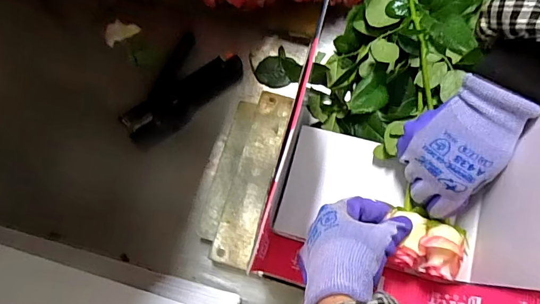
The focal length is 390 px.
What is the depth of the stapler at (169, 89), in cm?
52.2
